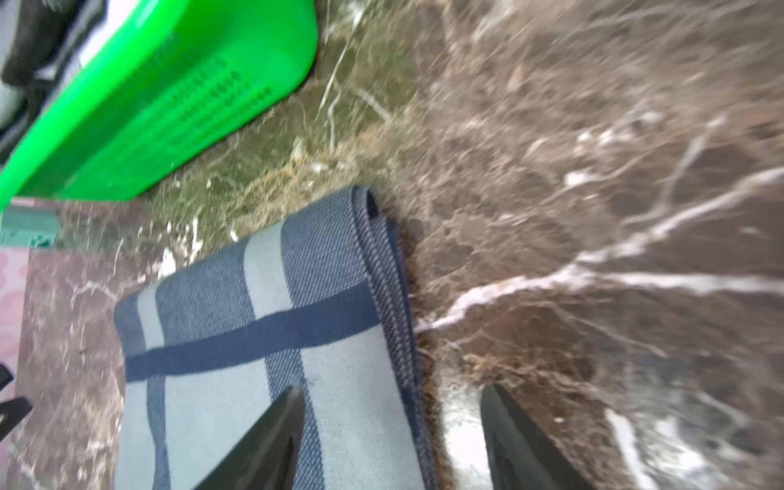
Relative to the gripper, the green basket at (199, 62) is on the left.
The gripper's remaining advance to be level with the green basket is 5 in.
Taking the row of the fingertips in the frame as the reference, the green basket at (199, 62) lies above it.
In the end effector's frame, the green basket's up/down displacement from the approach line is 4 in up.
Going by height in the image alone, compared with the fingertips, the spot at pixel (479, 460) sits lower.
